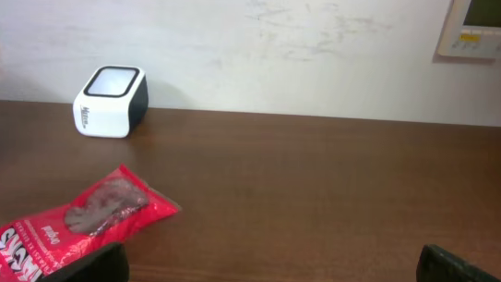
I need to line up with the glossy red plastic packet near (29, 248). How far sideways, in mm? A rough figure will do. Return JSON. Use signs: + is left. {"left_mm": 203}
How far ahead of the fingertips is the glossy red plastic packet near (29, 248), measured along the gripper's pointing direction, in mm? A rough figure will do. Return JSON. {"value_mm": 117}
